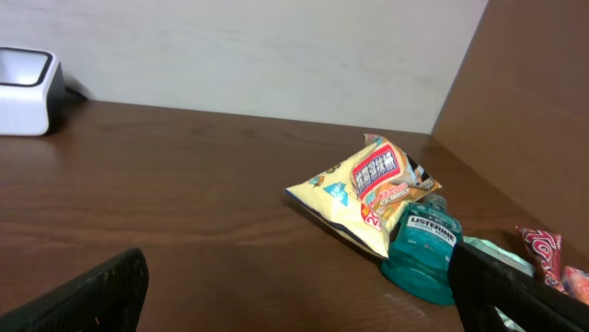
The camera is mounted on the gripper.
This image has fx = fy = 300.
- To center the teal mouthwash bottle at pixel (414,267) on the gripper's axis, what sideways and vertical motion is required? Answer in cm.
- Right: 12.5 cm and down: 15.1 cm
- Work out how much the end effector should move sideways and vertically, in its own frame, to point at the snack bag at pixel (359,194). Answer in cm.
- Right: 7.9 cm and down: 11.0 cm
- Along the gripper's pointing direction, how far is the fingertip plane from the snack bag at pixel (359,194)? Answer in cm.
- 24.1 cm
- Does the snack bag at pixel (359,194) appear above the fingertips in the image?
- Yes
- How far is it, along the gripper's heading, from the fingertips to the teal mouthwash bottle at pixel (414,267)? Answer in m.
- 0.163 m
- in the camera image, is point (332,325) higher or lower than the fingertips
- Lower
